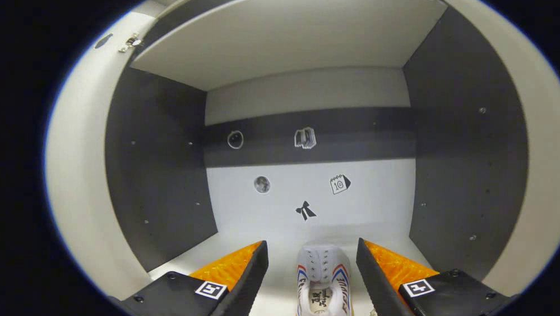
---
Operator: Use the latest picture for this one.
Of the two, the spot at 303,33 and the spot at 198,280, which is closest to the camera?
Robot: The closer one is the spot at 198,280.
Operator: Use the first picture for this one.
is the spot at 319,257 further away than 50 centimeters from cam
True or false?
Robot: false
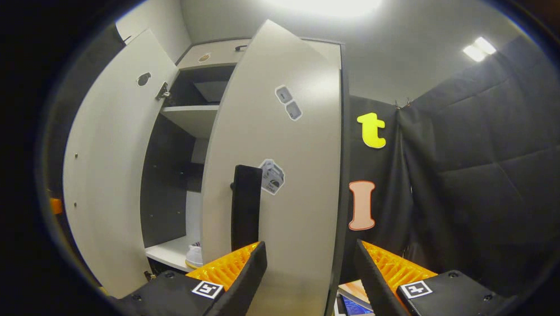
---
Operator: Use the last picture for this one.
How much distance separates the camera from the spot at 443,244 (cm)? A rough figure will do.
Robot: Depth: 48 centimeters.
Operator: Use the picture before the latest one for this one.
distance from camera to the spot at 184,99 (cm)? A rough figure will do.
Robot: It's 36 centimeters away.
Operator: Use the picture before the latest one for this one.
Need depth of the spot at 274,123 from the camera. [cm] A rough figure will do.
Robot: Roughly 37 centimeters.
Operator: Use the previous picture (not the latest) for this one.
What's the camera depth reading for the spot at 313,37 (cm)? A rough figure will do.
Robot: I'd say 22 centimeters.
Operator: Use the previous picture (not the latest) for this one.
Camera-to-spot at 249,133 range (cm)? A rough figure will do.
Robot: I'd estimate 39 centimeters.
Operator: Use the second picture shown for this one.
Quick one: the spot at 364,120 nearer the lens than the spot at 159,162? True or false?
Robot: false
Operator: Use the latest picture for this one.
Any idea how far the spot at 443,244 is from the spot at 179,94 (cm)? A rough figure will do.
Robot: Best guess: 126 centimeters.
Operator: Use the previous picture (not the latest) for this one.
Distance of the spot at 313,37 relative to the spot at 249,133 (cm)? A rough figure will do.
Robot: approx 26 centimeters
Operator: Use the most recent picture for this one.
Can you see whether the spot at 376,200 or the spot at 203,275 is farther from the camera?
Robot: Probably the spot at 376,200.
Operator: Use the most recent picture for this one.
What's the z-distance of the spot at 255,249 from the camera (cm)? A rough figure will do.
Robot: 13 centimeters or so.
